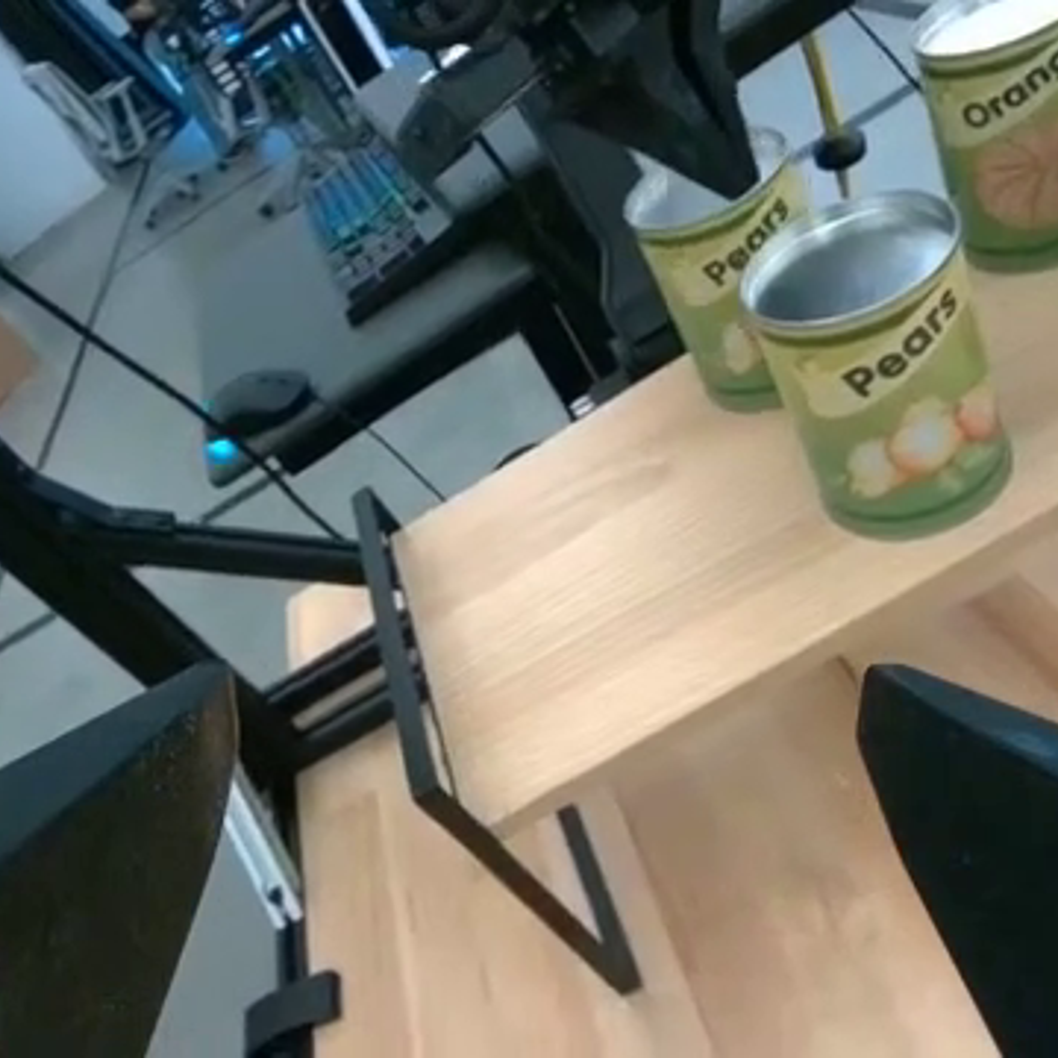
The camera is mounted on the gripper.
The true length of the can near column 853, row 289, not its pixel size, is 12 centimeters.
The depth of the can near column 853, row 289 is 29 centimeters.
